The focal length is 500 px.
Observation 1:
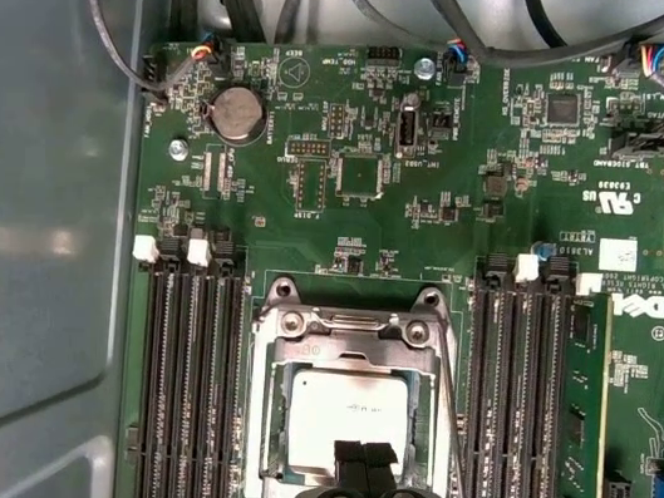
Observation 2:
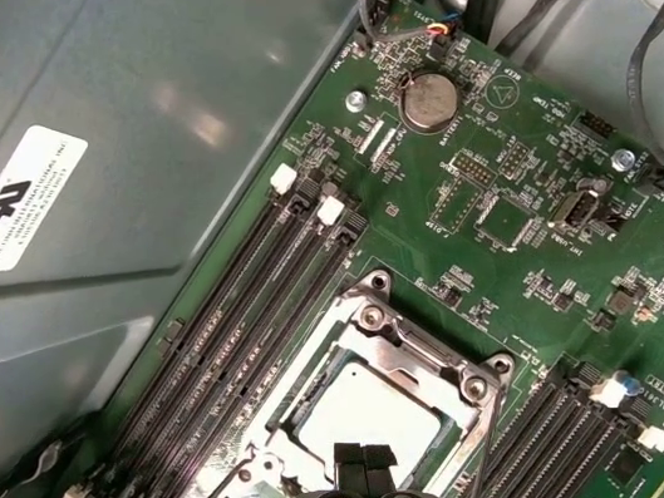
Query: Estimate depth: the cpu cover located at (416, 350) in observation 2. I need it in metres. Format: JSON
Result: {"result_m": 0.184}
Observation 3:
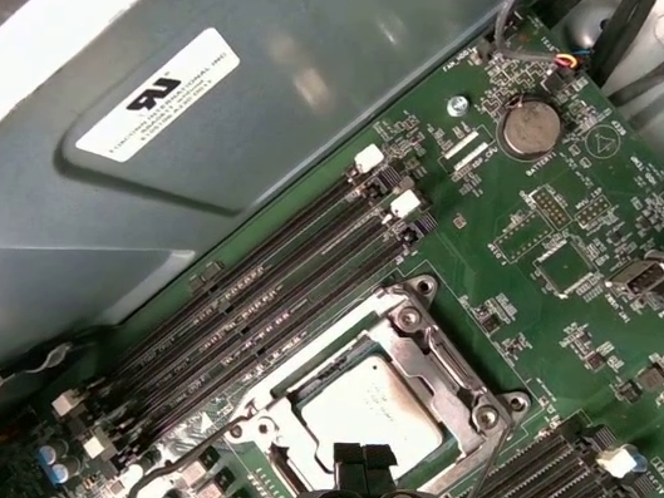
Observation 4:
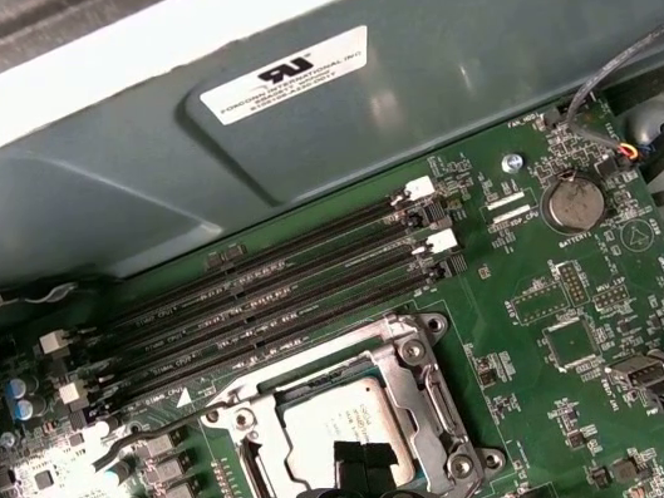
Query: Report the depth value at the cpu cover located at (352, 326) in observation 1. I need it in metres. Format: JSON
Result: {"result_m": 0.182}
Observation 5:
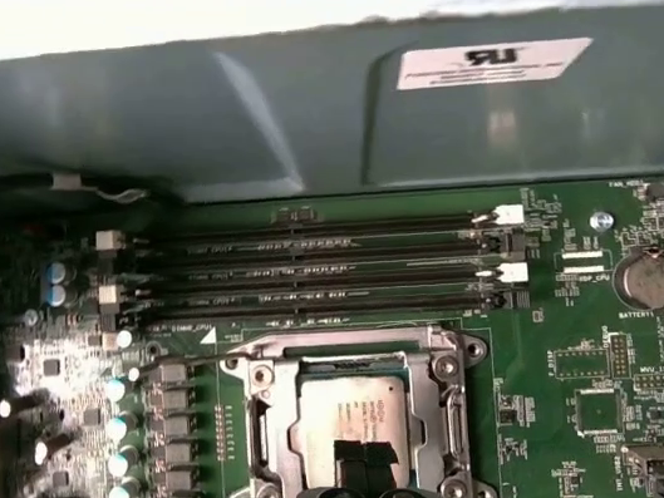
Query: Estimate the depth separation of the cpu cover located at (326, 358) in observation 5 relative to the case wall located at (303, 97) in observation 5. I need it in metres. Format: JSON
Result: {"result_m": 0.095}
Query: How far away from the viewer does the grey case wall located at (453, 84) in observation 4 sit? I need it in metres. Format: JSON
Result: {"result_m": 0.132}
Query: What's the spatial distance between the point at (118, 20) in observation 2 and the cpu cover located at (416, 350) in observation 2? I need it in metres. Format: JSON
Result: {"result_m": 0.143}
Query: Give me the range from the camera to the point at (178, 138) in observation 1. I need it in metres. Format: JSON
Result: {"result_m": 0.197}
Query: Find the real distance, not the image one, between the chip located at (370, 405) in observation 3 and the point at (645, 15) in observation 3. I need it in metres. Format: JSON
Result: {"result_m": 0.182}
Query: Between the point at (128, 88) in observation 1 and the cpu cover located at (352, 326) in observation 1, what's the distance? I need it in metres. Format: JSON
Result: {"result_m": 0.126}
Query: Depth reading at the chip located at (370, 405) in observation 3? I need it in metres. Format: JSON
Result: {"result_m": 0.184}
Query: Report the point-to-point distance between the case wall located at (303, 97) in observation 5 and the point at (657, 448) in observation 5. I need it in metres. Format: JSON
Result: {"result_m": 0.184}
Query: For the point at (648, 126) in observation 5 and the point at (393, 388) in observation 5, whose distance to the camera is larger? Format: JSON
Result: {"result": "point at (393, 388) in observation 5"}
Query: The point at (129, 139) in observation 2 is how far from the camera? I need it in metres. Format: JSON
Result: {"result_m": 0.107}
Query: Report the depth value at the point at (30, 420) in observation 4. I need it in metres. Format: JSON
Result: {"result_m": 0.198}
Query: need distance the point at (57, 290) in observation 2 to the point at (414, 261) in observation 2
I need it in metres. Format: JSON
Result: {"result_m": 0.121}
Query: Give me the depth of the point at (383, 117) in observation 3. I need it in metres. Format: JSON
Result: {"result_m": 0.192}
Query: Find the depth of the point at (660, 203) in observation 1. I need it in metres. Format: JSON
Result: {"result_m": 0.181}
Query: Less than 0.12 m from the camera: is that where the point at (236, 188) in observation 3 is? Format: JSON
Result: {"result": false}
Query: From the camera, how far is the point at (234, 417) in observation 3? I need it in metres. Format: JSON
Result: {"result_m": 0.196}
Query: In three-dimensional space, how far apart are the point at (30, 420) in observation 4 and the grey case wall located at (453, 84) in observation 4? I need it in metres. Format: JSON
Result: {"result_m": 0.203}
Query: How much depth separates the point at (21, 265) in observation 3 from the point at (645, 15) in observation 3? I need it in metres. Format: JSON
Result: {"result_m": 0.082}
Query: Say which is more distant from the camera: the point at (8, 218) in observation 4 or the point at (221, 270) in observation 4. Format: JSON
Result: {"result": "point at (221, 270) in observation 4"}
